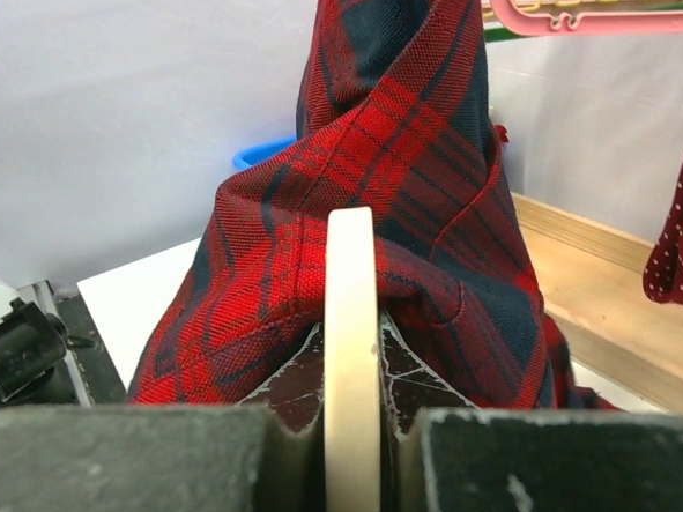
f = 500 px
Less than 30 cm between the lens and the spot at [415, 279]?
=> Yes
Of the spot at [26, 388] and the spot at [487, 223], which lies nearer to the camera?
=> Closer: the spot at [487, 223]
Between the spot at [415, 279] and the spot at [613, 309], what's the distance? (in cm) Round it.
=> About 63 cm, straight-line.
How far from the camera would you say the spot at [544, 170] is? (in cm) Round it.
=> 80 cm or so.
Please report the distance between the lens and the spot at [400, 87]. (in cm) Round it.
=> It's 15 cm away.
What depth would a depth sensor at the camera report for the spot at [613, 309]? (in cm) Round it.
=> That's 65 cm.
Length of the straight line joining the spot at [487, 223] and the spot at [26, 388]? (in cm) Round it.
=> 52 cm or so.
